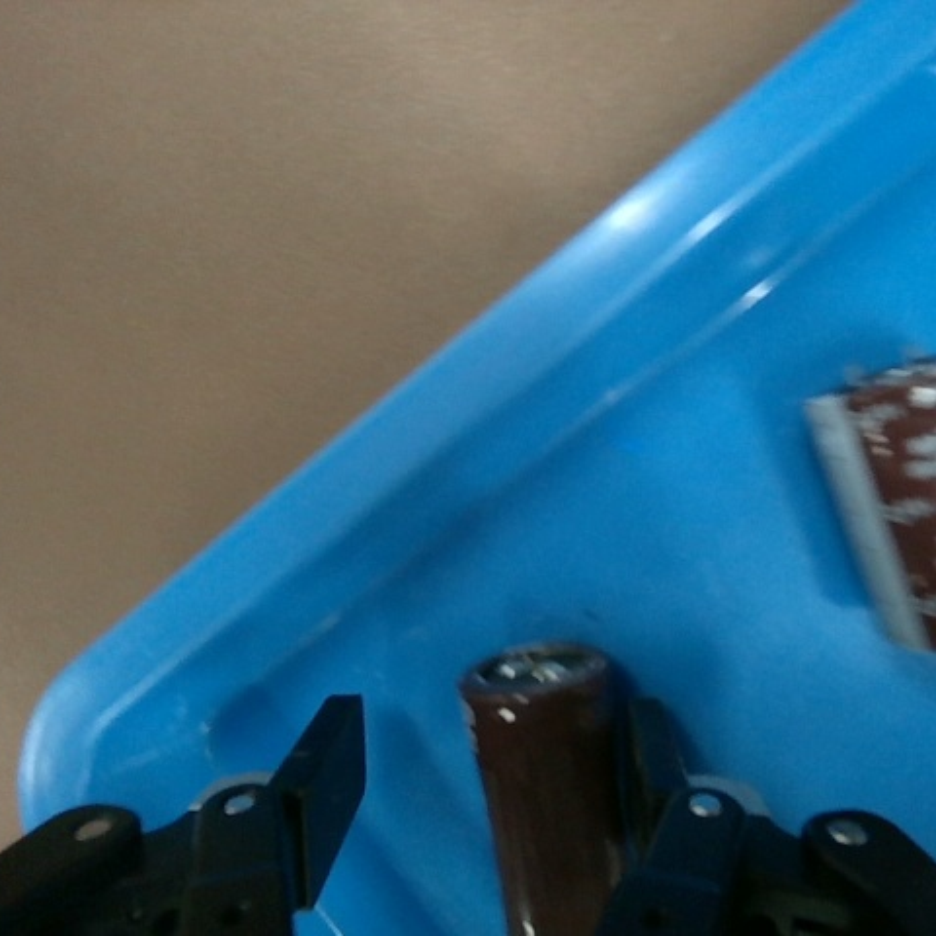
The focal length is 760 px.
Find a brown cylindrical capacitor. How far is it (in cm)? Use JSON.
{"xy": [539, 701], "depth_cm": 13.3}
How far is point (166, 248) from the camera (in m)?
0.167
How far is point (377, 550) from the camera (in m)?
0.147
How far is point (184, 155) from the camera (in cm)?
16.4
